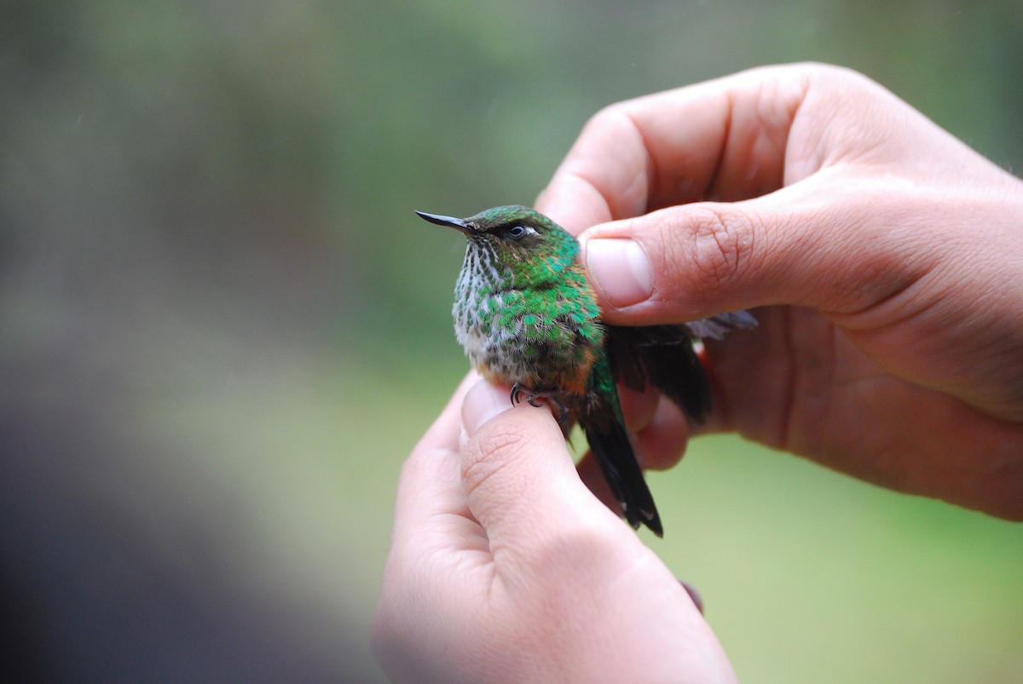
Along the viewing direction, how far away is the small bird at pixel x=569, y=341 in inches? Leave out the unit. 5.9
Depth of the spot at pixel x=950, y=297 from the viewer in inches? Leave out the unit. 6.1
Which has the larger depth value, the spot at pixel x=147, y=40 or the spot at pixel x=706, y=235? spot at pixel x=147, y=40
what is distance of the spot at pixel x=147, y=474 to the camera
I need it in inches. Leave out the unit. 6.2
Tell me the distance between the spot at pixel x=147, y=40 and the small bird at pixel x=569, y=341. I need it in inches. Leave out the unit. 4.4
Next, the distance between the spot at pixel x=950, y=297 and the spot at pixel x=147, y=474. I need it in inches. Leave out the unit. 6.2
